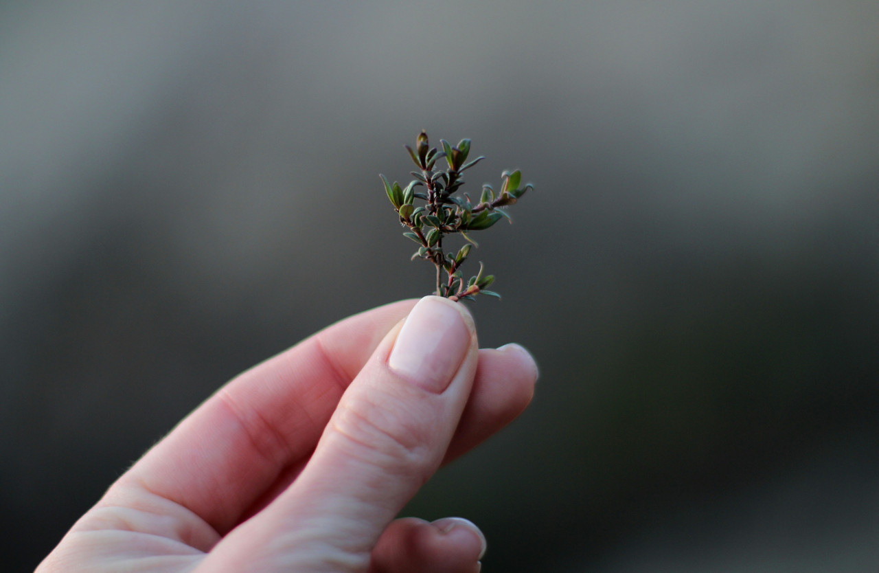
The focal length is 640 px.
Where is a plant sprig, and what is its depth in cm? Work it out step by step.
Location: (449, 211)
Edge pixels: (423, 131), (465, 298)
Apparent size = √((465 - 423)² + (298 - 131)²) = 172 px
Real size ≈ 3.2 cm
Depth = focal length × real size / apparent size = 640 × 3.2 / 172 = 11.9 cm
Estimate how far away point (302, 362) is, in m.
0.161
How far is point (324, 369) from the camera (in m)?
0.162
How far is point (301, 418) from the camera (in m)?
0.161
